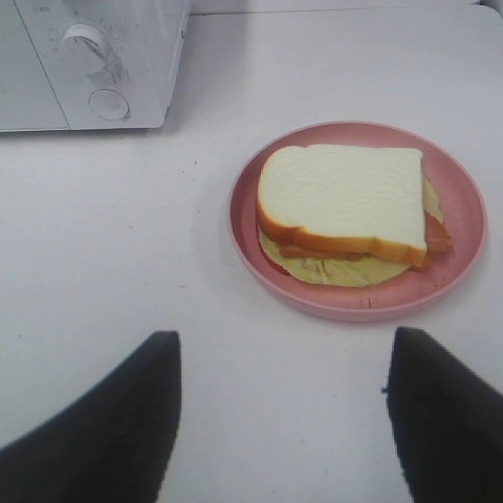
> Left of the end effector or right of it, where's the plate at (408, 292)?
Looks like right.
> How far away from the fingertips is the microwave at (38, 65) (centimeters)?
About 44.4 cm straight-line.
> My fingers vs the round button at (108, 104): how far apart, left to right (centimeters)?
From here, 15.7 cm left.
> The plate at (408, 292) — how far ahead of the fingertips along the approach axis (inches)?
Close to 10.3 in.
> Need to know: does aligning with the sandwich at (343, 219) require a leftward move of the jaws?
nope
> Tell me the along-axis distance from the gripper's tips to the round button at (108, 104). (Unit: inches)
16.2 in from the fingertips.
